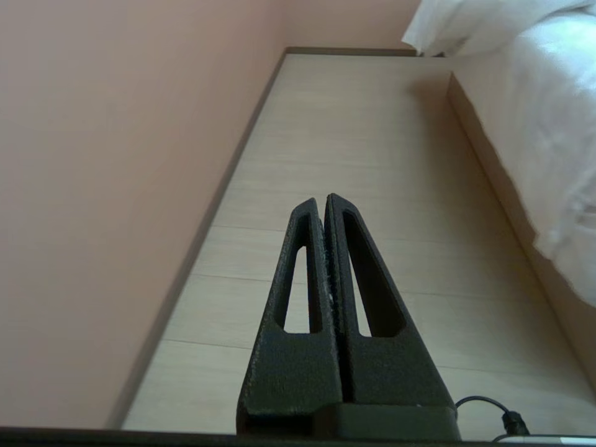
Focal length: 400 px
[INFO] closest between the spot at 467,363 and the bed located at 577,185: The bed located at 577,185
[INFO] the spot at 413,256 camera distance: 1074 mm
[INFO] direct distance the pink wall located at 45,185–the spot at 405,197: 1038 mm
